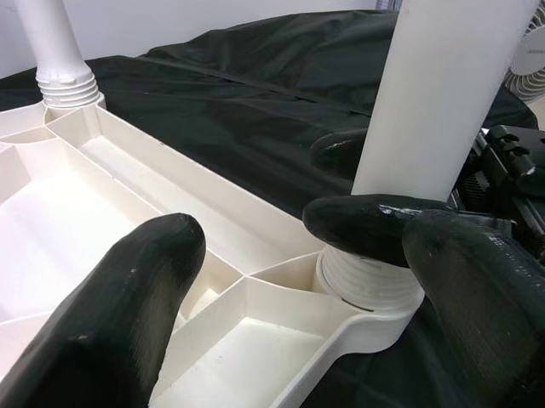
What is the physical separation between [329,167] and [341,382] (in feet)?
0.374

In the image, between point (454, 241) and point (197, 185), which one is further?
point (197, 185)

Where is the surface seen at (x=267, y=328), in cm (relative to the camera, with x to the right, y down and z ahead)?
(-0.6, 6.9, 18.9)

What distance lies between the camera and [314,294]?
0.584ft

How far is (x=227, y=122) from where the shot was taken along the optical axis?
422 millimetres

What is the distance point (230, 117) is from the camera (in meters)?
0.434

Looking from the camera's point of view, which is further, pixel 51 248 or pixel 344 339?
pixel 51 248

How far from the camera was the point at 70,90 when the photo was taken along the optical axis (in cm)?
31.3

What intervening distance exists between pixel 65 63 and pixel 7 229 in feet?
0.503

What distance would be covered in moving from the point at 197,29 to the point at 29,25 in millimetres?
373

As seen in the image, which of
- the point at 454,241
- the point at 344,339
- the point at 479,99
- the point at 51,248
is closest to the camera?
the point at 454,241

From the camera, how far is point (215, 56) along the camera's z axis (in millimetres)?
611

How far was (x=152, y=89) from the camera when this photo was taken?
19.76 inches

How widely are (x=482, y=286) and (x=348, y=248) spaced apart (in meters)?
0.080

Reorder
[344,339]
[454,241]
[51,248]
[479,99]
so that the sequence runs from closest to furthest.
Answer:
1. [454,241]
2. [479,99]
3. [344,339]
4. [51,248]

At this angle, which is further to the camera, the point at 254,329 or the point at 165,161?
the point at 165,161

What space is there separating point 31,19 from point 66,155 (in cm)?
11.0

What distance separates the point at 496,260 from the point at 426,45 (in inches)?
3.39

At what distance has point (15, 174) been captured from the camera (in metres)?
0.282

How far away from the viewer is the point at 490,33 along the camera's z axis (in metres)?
0.115

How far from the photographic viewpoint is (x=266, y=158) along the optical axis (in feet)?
1.164

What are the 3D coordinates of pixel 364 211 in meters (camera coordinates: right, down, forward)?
(0.032, 0.004, 0.131)

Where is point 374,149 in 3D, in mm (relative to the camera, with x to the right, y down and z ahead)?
(41, -23, 152)
